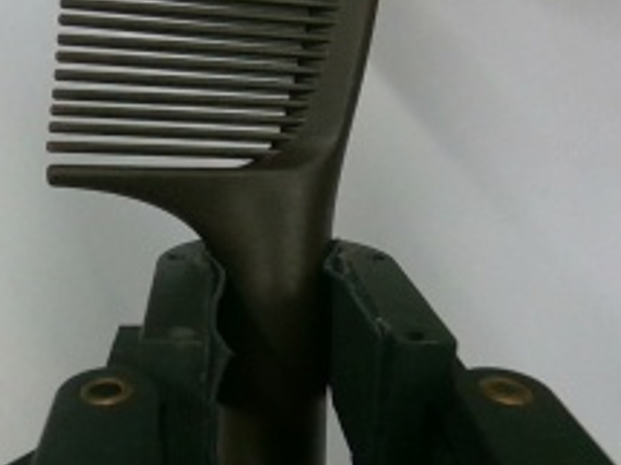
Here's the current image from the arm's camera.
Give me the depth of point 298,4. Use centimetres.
around 9.7 centimetres

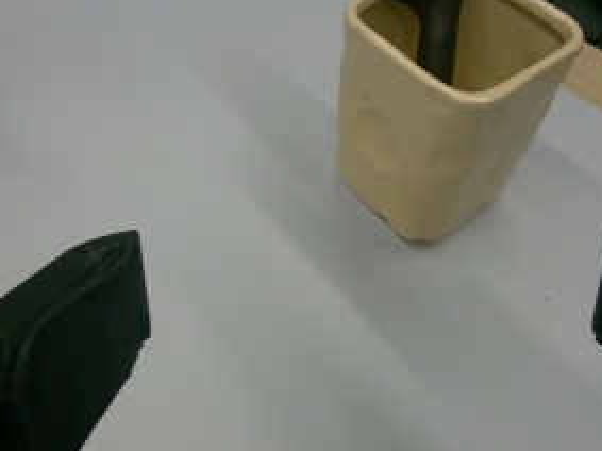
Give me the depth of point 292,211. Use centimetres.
around 27.2 centimetres

